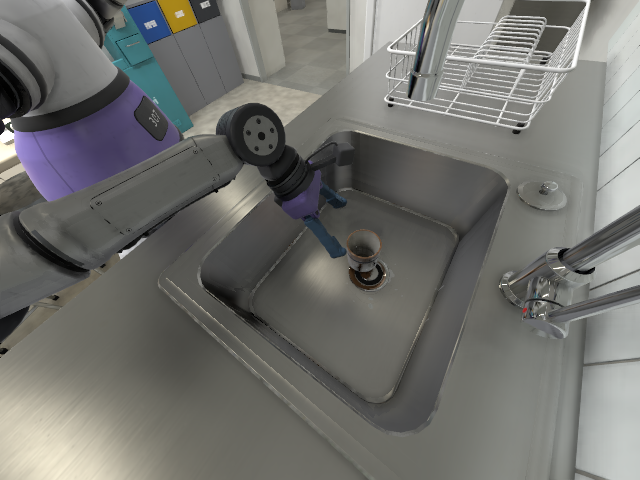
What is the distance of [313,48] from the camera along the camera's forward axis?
342.9 centimetres

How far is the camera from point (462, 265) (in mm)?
410

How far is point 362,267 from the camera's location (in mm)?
480

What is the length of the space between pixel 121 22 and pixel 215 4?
1.120 metres

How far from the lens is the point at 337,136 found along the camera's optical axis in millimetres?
544

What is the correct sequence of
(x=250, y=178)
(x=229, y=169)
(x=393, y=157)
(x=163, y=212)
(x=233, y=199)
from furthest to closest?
1. (x=393, y=157)
2. (x=250, y=178)
3. (x=233, y=199)
4. (x=229, y=169)
5. (x=163, y=212)

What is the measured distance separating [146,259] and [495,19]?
1.489m

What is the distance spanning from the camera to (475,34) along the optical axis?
0.986m

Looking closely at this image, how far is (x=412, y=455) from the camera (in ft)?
0.714

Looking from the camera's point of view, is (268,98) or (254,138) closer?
(254,138)

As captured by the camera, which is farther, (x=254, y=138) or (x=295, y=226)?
(x=295, y=226)

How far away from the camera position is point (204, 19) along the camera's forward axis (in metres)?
2.317

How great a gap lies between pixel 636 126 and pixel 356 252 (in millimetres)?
495

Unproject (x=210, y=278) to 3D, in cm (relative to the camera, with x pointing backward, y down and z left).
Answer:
(-38.2, 6.5, 18.6)

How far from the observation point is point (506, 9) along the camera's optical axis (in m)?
1.067

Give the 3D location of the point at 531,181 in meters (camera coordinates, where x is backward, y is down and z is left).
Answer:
(-0.385, -0.100, -0.362)

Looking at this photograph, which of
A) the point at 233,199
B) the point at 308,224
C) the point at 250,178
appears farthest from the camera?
the point at 250,178

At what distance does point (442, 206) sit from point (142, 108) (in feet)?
2.553

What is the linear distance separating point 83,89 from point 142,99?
0.429ft

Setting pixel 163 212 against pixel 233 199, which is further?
pixel 233 199

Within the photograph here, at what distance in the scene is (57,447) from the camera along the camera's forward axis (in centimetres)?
25.0

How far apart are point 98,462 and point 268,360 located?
198 mm

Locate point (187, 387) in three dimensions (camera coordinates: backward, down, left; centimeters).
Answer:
(-27.0, 17.7, 15.9)
